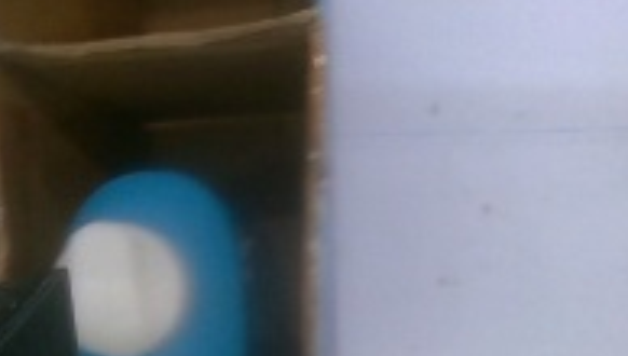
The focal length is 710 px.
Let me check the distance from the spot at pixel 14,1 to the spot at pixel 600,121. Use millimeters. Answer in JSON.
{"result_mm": 277}
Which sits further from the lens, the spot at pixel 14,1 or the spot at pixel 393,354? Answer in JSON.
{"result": "spot at pixel 393,354"}
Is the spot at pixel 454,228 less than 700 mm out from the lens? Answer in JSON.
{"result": true}
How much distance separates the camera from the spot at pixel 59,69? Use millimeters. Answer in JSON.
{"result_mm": 245}
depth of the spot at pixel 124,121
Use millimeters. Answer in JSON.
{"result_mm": 336}
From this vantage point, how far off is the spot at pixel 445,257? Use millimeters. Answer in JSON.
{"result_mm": 357}
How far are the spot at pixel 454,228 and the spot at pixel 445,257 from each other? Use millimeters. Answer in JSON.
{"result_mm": 16}
